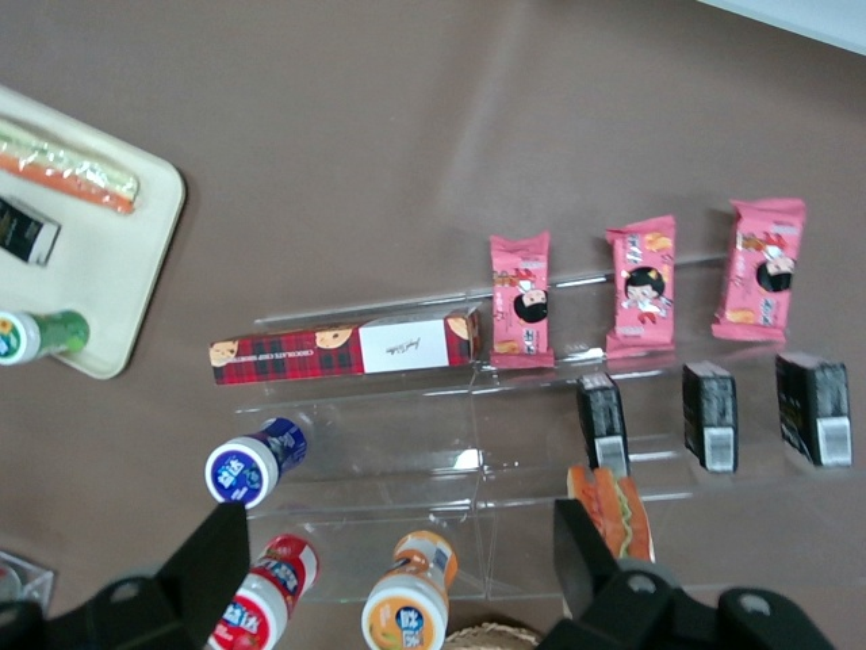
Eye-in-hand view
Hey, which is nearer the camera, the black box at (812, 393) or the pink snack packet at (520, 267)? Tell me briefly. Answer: Going with the black box.
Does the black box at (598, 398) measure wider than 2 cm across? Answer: yes
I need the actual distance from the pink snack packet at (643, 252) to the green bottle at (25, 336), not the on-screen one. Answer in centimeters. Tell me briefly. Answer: Looks like 61.4 cm.
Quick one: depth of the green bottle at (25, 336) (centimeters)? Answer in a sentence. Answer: Its depth is about 53.4 cm.
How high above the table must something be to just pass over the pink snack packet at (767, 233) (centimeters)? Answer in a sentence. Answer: Its top is 7.0 cm up.
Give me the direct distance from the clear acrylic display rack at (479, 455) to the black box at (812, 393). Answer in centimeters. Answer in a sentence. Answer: The distance is about 30.2 cm.
